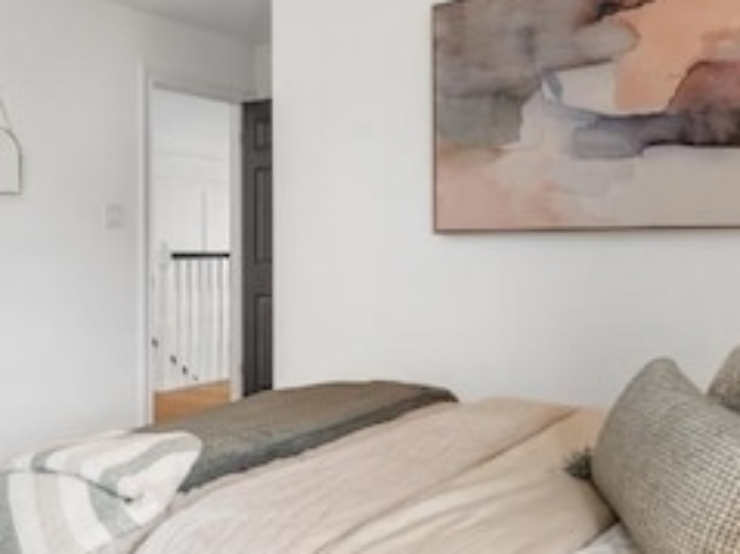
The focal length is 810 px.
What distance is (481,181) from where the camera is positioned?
3071 millimetres

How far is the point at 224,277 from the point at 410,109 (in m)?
3.68

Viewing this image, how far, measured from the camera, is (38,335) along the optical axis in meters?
3.65

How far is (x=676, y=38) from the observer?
2706mm

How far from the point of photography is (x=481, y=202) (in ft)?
10.1

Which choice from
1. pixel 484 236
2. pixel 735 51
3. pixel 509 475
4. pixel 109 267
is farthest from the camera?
pixel 109 267

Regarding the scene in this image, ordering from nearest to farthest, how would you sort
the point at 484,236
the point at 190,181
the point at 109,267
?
the point at 484,236, the point at 109,267, the point at 190,181

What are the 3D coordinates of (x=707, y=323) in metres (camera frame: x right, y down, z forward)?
(1.03, 0.14, 2.74)

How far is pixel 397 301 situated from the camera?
3.31 m

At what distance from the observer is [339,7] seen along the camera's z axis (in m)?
3.40

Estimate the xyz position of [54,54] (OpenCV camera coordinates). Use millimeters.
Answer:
(-1514, -1068, 3648)

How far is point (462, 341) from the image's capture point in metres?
3.18

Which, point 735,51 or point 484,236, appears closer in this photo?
point 735,51

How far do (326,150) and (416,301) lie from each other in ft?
2.48

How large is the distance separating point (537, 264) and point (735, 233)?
63 cm

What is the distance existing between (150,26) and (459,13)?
187 centimetres

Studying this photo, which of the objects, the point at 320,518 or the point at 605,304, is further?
the point at 605,304

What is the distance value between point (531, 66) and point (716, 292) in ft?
3.17

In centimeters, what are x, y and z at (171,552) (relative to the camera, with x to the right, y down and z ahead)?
(-32, 44, 127)

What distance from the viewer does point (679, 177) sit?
2.73m

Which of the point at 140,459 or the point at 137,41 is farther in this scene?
the point at 137,41

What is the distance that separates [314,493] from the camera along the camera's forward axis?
1460 mm

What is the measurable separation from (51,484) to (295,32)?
2576 mm
